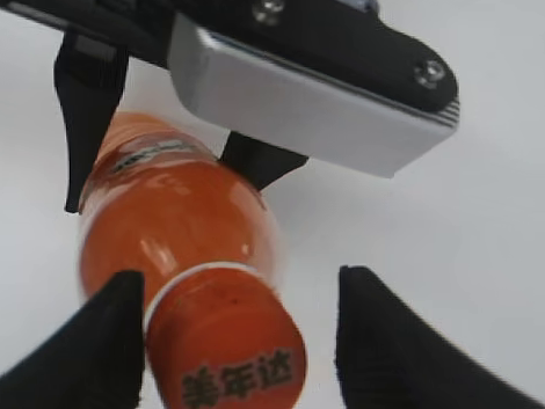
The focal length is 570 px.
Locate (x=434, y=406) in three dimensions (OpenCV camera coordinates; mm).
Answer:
(20, 25, 73)

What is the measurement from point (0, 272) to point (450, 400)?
29.3 centimetres

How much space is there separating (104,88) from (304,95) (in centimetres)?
9.6

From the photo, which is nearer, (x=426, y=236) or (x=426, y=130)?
(x=426, y=130)

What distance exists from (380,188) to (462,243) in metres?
0.07

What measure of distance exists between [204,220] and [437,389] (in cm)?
8.1

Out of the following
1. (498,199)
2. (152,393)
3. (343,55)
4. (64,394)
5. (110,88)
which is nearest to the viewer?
(64,394)

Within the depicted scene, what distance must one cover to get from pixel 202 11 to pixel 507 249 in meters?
0.34

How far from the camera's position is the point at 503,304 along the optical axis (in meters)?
0.41

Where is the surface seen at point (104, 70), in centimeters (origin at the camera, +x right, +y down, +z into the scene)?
(-6.0, -4.8, 20.1)

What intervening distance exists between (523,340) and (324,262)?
0.17m

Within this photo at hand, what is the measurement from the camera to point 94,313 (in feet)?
0.32

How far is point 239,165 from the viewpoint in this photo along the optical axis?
237mm

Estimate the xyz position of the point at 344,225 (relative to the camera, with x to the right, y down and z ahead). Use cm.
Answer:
(4.6, 1.3, 36.5)

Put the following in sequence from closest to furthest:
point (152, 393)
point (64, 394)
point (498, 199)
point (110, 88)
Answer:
point (64, 394)
point (110, 88)
point (152, 393)
point (498, 199)

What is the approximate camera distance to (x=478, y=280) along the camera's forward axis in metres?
0.40

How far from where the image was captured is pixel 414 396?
3.01 inches

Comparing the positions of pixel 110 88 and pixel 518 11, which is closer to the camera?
pixel 110 88

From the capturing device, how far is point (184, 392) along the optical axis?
10.4 centimetres

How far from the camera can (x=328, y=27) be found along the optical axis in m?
0.13

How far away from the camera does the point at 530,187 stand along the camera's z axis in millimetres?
399

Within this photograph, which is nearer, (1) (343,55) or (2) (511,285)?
(1) (343,55)

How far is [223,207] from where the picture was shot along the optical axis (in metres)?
0.15
